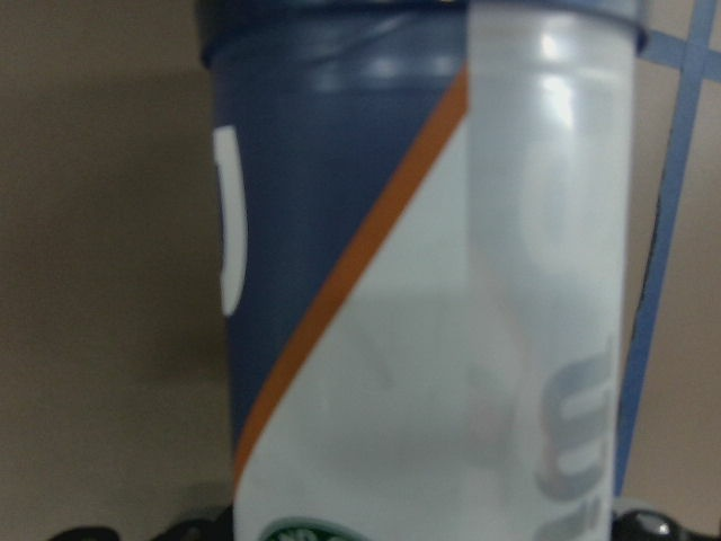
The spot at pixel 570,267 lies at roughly 4.0 inches from the camera.
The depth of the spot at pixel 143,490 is 5.7 inches.
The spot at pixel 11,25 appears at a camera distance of 4.7 inches.
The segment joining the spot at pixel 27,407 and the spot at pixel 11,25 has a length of 3.6 inches.
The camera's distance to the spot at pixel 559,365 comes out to 4.0 inches.
